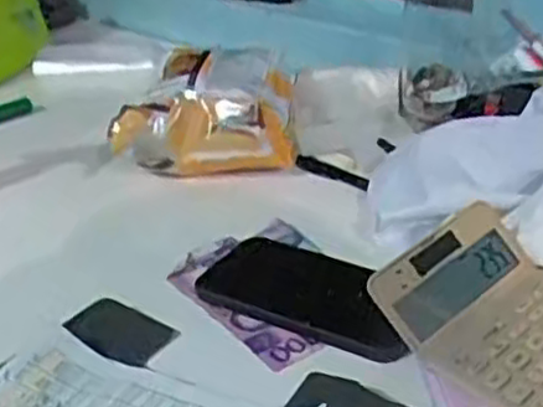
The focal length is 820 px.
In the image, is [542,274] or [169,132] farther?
[169,132]

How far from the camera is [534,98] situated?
25.06 inches

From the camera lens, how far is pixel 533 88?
2.178ft

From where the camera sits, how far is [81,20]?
47.18 inches

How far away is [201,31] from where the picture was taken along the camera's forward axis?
108.6 centimetres

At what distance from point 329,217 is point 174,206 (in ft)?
0.419

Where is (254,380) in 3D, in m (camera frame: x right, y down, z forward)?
(-0.010, 0.104, 0.479)

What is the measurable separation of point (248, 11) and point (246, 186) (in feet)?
1.250

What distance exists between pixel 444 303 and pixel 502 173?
0.150m

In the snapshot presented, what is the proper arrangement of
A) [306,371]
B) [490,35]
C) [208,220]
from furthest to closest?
[490,35], [208,220], [306,371]

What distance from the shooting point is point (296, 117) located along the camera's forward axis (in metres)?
0.741

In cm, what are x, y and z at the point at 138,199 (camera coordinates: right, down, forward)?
(-10.7, -0.2, 69.5)

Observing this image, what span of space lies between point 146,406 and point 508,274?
0.233 m

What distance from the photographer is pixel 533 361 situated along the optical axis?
1.458ft

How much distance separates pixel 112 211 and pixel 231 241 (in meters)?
0.117

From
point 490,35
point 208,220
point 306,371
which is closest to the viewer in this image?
point 306,371

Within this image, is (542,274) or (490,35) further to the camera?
(490,35)

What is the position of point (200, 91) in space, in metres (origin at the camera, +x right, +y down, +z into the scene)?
(-0.057, -0.092, 0.709)

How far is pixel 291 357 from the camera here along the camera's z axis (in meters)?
0.506

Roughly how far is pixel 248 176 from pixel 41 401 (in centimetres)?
29.0

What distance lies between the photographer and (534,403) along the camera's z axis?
42.1cm

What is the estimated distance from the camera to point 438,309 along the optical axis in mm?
479
